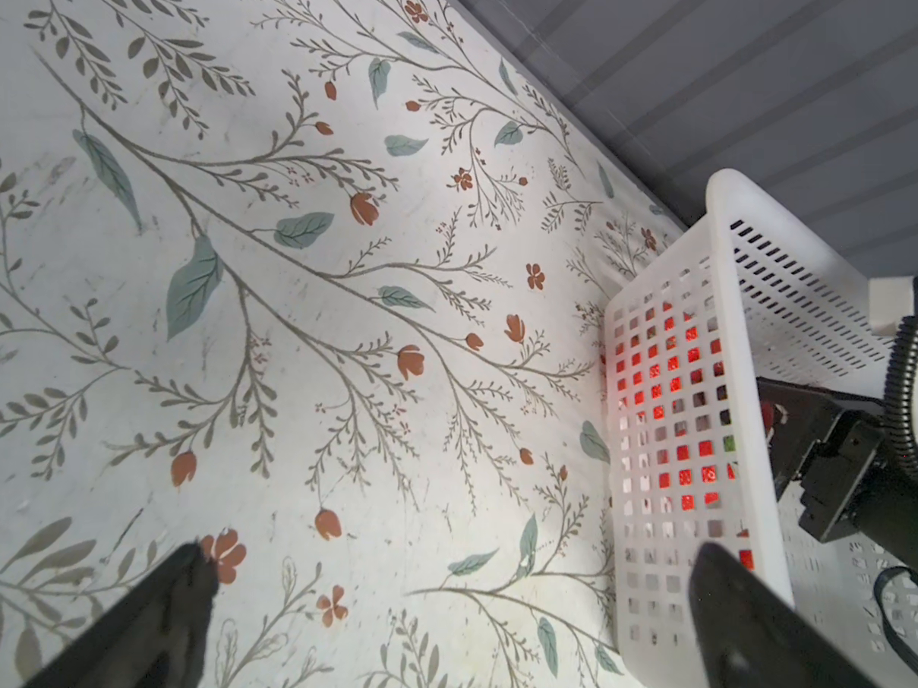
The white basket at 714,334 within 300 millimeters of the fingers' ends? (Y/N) Y
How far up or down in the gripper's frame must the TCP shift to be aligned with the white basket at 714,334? 40 millimeters down
